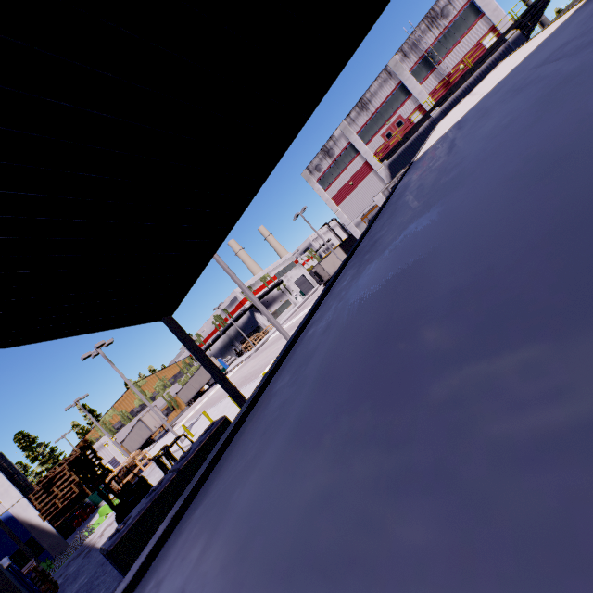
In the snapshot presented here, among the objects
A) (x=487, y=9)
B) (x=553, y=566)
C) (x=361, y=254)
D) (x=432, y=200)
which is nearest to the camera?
(x=553, y=566)

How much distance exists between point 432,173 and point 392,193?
1310 millimetres

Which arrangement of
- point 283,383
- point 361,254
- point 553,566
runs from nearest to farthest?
point 553,566 → point 283,383 → point 361,254

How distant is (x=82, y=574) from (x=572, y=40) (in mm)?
21867

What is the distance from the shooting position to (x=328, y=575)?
34 cm

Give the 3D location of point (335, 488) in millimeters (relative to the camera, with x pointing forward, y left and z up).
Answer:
(444, -59, -288)

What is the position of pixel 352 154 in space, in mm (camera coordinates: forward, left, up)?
(38625, -7303, 18528)

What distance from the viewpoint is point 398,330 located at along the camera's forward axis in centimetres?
68

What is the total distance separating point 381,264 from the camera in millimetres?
1295

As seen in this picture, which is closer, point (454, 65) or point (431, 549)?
point (431, 549)

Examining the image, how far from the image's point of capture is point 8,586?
16.9 ft

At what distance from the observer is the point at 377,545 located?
12.9 inches

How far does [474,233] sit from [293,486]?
732mm

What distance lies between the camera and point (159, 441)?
1480 inches

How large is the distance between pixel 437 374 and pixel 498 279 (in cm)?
22

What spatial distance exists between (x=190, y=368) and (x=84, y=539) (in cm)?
4530

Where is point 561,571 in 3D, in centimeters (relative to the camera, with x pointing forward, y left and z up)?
(21, -19, -19)

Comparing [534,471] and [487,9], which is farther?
[487,9]

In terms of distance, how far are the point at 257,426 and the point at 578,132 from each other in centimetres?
120

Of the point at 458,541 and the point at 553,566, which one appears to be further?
the point at 458,541

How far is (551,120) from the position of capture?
1008mm

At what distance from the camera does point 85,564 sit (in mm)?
14695

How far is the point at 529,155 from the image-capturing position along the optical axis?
36.1 inches
